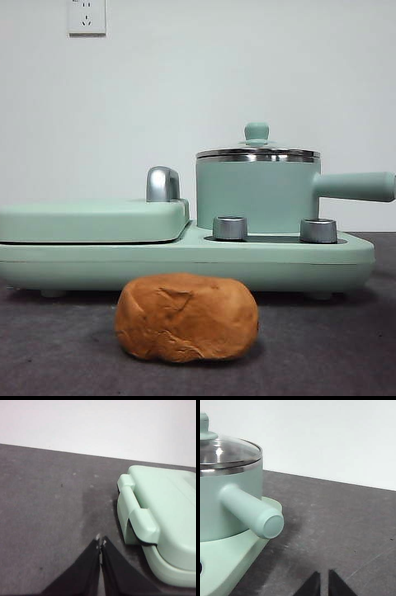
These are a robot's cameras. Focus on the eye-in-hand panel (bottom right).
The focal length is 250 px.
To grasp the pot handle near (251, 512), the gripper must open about 29 mm.
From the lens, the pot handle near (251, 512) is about 241 mm away.
